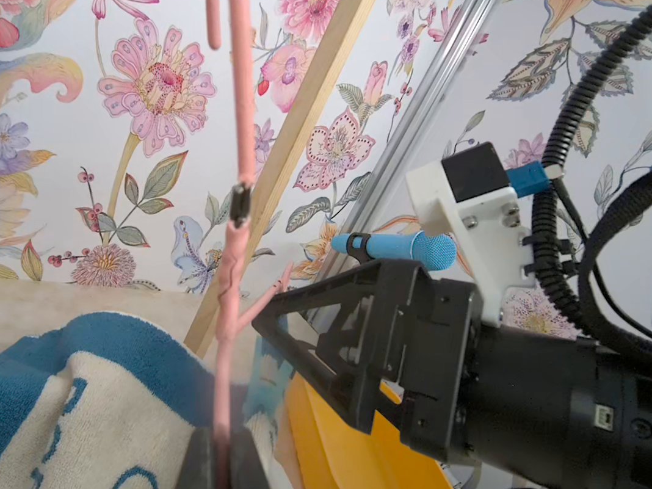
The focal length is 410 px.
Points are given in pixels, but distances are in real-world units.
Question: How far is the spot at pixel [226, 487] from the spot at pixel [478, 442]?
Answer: 5.2 inches

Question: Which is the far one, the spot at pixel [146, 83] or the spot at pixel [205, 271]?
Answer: The spot at pixel [205, 271]

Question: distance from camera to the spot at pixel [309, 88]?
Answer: 12.7 inches

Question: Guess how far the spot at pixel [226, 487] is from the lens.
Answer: 3.1 inches

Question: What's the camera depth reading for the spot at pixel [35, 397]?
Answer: 9.0 inches

